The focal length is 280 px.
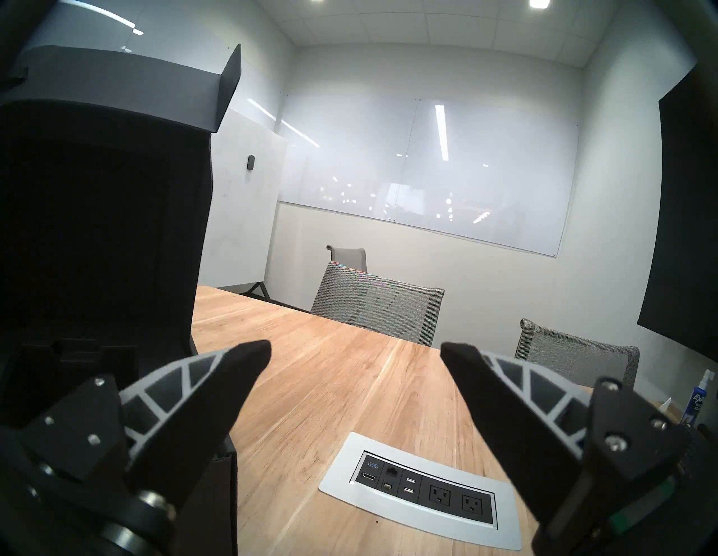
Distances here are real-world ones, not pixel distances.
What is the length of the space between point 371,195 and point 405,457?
2.49 meters

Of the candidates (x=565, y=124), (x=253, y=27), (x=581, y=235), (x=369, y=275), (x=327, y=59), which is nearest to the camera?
(x=369, y=275)

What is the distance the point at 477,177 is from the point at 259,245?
2.15m

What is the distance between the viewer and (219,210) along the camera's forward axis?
214.8 centimetres

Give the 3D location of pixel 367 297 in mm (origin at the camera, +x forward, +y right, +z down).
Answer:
(993, 46, 97)

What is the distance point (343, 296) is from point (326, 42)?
10.072ft

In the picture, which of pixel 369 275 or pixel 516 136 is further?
pixel 516 136

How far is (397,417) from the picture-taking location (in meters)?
0.45

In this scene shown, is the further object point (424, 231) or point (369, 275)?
point (424, 231)

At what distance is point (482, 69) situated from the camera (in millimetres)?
2238

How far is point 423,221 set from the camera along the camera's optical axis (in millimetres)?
2493

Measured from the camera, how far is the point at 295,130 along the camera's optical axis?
2875 mm

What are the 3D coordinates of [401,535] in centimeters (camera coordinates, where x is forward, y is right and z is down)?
(23.9, 4.9, 28.1)

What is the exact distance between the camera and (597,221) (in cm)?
156.8

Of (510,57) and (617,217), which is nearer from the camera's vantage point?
(617,217)

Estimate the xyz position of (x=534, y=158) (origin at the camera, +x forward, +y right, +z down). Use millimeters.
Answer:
(2152, 1550, -963)

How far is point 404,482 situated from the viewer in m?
0.32

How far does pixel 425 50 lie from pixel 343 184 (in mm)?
1561

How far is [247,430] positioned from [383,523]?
0.21 meters

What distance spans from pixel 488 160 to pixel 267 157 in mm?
2009

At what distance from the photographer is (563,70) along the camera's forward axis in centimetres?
198.5

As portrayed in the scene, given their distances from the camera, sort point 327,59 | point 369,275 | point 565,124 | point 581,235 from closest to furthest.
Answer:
point 369,275
point 581,235
point 565,124
point 327,59

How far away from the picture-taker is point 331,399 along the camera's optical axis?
0.47 meters
